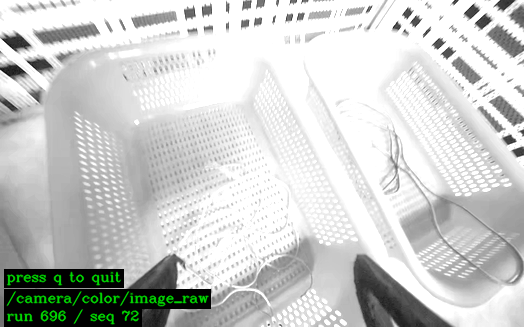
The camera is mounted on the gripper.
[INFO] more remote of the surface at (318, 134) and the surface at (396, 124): the surface at (396, 124)
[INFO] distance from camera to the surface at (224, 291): 23.0 cm
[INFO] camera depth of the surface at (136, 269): 19.4 cm
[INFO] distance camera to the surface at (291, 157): 27.1 cm
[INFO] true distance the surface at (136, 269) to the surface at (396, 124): 48.8 cm
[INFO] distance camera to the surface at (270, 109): 28.6 cm
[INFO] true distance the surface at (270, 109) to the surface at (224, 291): 24.3 cm
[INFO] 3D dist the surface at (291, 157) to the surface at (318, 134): 5.5 cm
